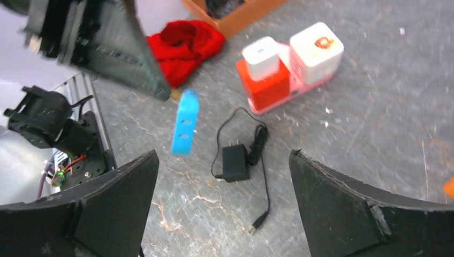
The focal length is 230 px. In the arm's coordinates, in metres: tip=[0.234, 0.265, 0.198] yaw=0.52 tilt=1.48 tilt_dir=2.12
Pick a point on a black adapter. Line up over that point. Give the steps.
Black adapter: pixel (235, 165)
Spot straight below the gripper: (270, 219)
Gap right in the picture ≈ -0.037 m
Gap up in the picture ≈ 0.072 m
Picture right, in the arm's axes = (cos(yaw), sin(yaw)) = (cos(0.52), sin(0.52)) = (0.868, 0.497)
Picture up, in the arm's axes = (-sin(yaw), cos(yaw)) = (-0.497, 0.868)
Move = gap right × picture right + gap up × picture up = -0.037 × (0.868, 0.497) + 0.072 × (-0.497, 0.868) = (-0.068, 0.044) m
New position = tip + move = (0.234, 0.265) + (-0.068, 0.044) = (0.166, 0.309) m
Distance to move = √((-0.068)² + 0.044²) = 0.081 m
Lined up to begin with (within 0.02 m)? 0.081 ≥ 0.02, so no
